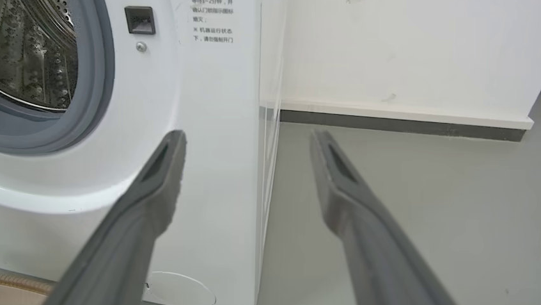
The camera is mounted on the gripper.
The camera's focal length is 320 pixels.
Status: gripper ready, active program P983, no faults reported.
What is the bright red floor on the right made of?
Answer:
The floor is grey, not red; its material isn't clear.
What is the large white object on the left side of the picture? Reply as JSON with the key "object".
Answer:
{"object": "washing machine"}
Is the separation between the dark strip at (x=410, y=125) and the camera under 60 centimetres?
Answer:
No
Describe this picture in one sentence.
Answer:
Two grey gripper fingers reach toward the front corner of a white front-loading washing machine, with a grey floor and a white wall beside it.
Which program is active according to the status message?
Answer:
P983
